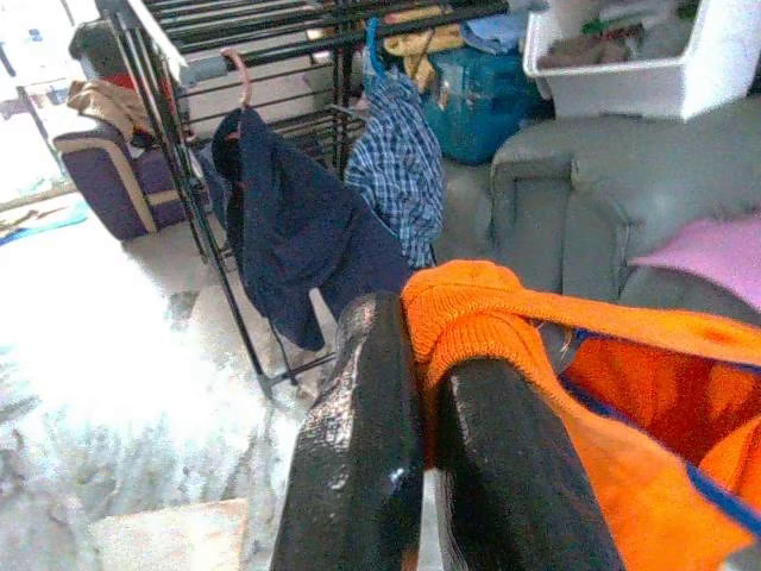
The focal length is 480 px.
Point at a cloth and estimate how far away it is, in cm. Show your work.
Position in the image: (395, 173)
Opposite edges: (394, 73), (394, 232)
Size in pixels = 232 - 73 = 159 px
Real size ~ 21.8 cm
Depth = focal length * real size / size in pixels = 480 * 21.8 / 159 = 65.8 cm
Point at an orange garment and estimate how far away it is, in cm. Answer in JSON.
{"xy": [719, 403], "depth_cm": 13.3}
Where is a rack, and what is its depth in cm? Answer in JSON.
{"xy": [170, 41], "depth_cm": 59.5}
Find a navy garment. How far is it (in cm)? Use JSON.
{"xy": [358, 258], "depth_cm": 64.5}
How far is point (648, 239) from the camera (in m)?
0.796
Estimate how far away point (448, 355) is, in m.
0.069
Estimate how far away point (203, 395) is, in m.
1.197
